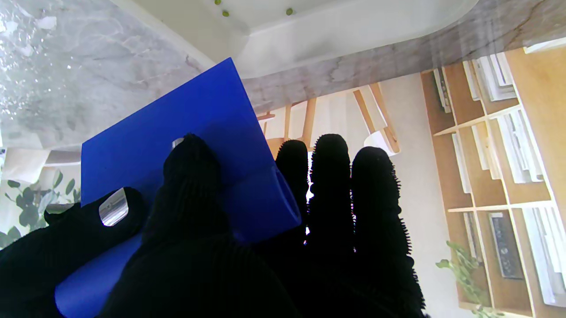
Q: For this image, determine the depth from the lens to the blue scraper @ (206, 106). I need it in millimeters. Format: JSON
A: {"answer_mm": 124}
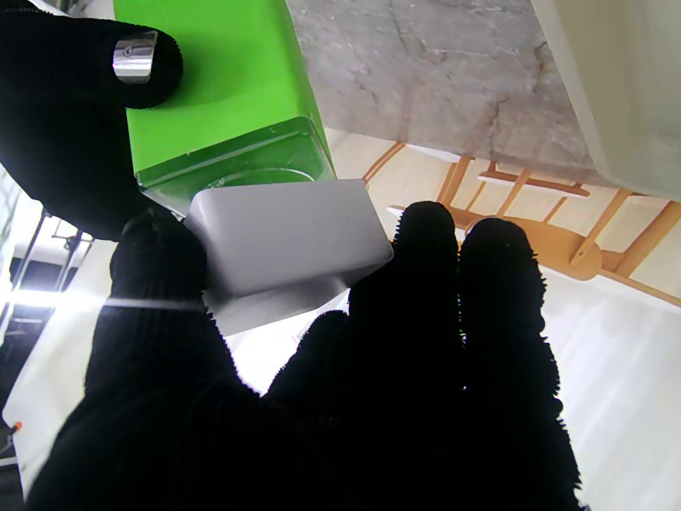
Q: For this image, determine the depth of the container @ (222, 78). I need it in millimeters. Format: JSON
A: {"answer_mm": 136}
